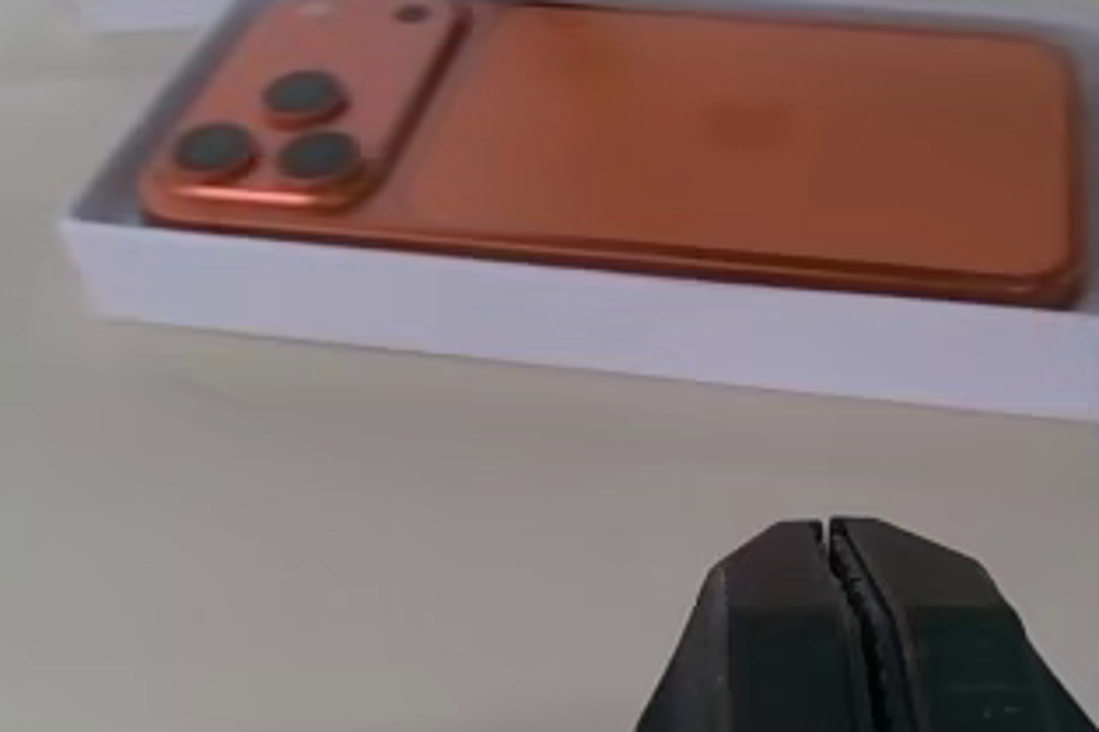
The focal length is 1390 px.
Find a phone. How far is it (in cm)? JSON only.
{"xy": [771, 148], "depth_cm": 23.3}
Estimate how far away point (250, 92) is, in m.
0.24
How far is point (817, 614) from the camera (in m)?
0.08
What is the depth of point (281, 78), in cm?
24.5
